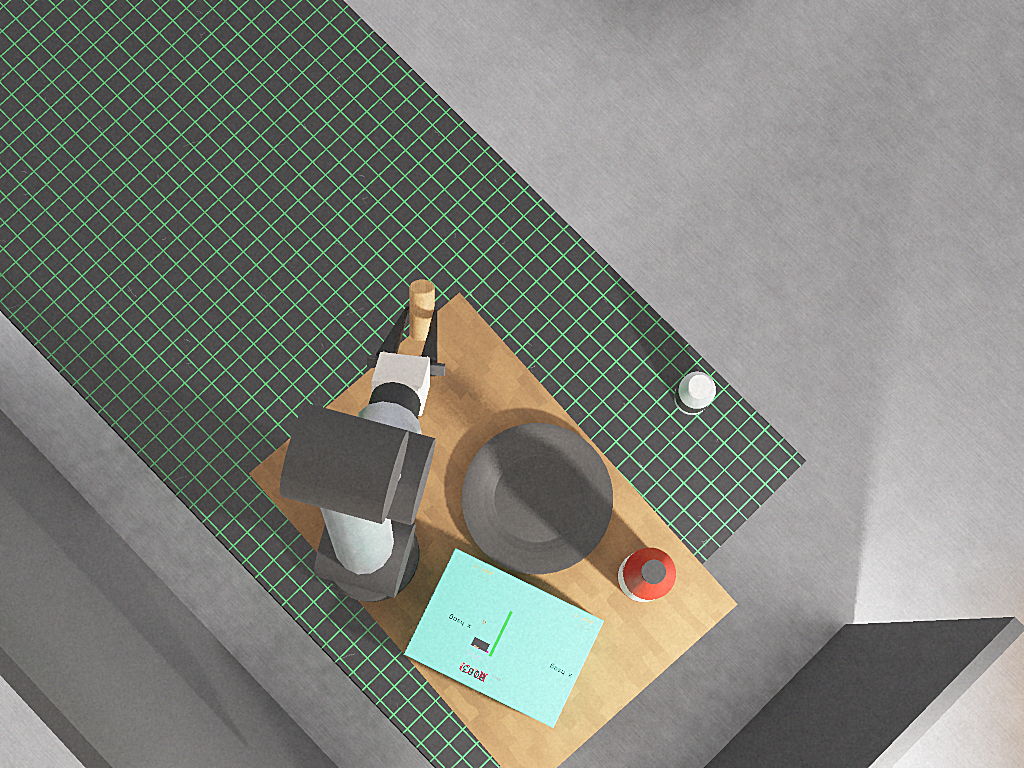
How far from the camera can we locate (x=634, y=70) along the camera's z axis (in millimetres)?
3388

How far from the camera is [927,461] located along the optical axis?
129.09 inches

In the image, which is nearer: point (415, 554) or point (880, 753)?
point (880, 753)

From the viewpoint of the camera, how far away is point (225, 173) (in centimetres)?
242.1

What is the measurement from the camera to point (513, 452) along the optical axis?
92.75 inches

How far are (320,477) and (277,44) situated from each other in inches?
36.93

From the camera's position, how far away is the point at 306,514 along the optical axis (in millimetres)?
2351

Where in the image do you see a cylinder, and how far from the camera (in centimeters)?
(421, 308), 210.5 centimeters

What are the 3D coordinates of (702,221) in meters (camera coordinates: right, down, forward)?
(0.367, -0.313, 3.345)

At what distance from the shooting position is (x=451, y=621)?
89.28 inches

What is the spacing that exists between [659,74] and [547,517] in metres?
1.323

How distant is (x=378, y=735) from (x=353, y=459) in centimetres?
159.5

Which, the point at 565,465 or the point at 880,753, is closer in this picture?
the point at 880,753

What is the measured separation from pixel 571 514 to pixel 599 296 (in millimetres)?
304

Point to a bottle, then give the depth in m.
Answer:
[646, 575], 2.151 m

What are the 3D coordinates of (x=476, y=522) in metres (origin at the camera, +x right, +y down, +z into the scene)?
(-0.048, 0.186, 2.336)

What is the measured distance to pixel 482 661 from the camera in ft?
7.416

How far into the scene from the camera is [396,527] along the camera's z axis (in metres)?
2.205

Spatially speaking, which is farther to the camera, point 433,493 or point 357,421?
point 433,493
